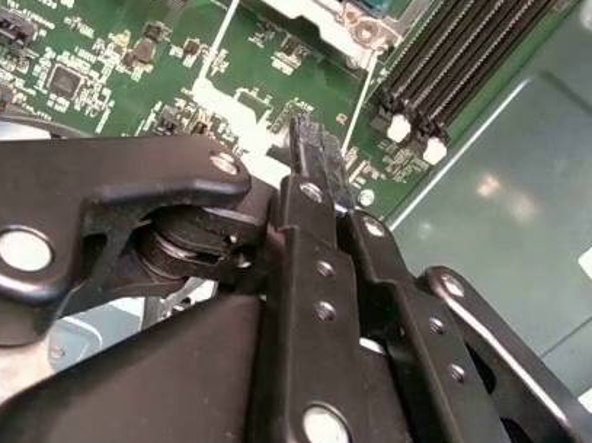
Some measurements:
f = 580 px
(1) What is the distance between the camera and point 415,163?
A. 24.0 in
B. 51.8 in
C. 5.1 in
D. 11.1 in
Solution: D
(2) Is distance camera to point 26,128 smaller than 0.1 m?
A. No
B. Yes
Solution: A
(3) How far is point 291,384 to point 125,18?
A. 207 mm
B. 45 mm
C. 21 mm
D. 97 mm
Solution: A
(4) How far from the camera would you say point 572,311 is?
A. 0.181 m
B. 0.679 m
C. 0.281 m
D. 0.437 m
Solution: A
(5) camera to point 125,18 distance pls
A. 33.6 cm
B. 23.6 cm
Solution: B
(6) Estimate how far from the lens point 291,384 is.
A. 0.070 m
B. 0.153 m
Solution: A
